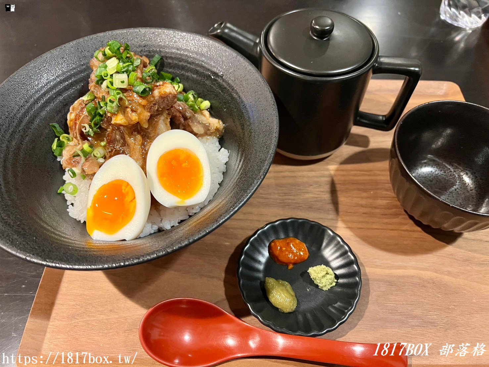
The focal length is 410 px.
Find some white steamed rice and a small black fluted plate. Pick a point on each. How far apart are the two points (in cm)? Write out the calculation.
White steamed rice: pixel (157, 209), depth ~ 32.9 cm
Small black fluted plate: pixel (307, 293), depth ~ 30.2 cm
Difference in the image plane ~ 13.2 cm
Depth difference = 32.9 - 30.2 = 2.7 cm
Distance = sqrt(difference in the image plane**2 + depth difference**2) = sqrt(13.2**2 + 2.7**2) = 13.5 cm
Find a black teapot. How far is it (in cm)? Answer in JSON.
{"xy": [320, 76], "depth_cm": 29.9}
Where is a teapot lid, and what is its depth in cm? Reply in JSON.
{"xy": [319, 42], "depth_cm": 31.1}
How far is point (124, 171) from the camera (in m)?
0.31
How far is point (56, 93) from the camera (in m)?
0.34
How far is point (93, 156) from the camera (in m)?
0.34
